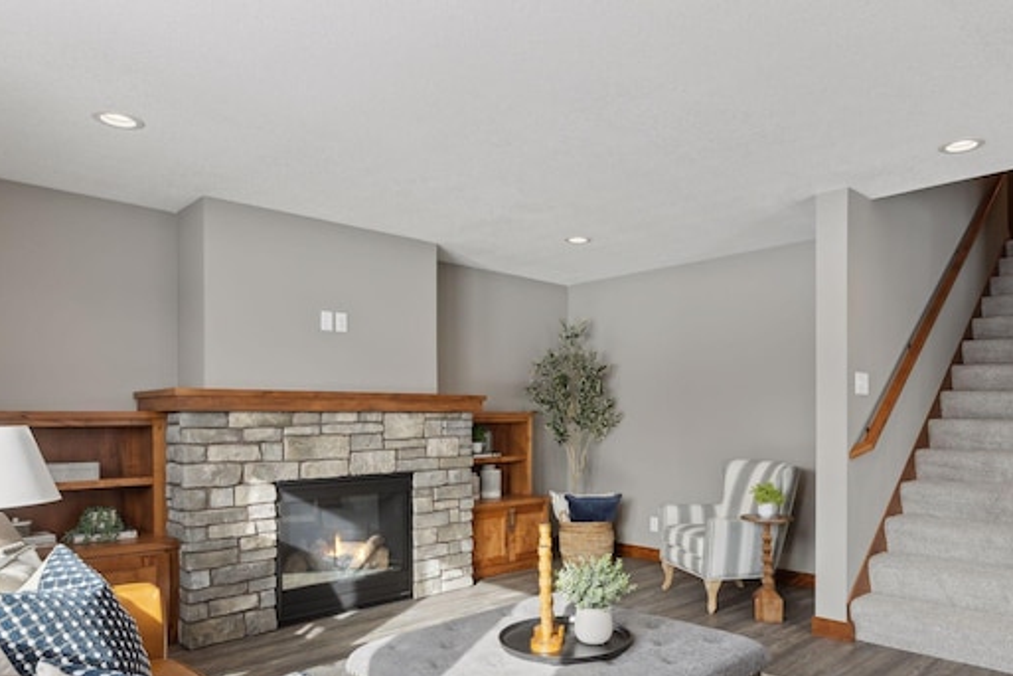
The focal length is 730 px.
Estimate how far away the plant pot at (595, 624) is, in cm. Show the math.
Edge pixels: (573, 626), (614, 626)
Actual size ~ 13.8 cm
Size in pixels = 614 - 573 = 41 px
Distance = focal length * actual size / size in pixels = 730 * 13.8 / 41 = 245.7 cm
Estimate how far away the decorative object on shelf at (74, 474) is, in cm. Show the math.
Edge pixels: (50, 473), (101, 472)
Actual size ~ 27.4 cm
Size in pixels = sqrt((101 - 50)**2 + (473 - 472)**2) = 51 px
Distance = focal length * actual size / size in pixels = 730 * 27.4 / 51 = 392.2 cm
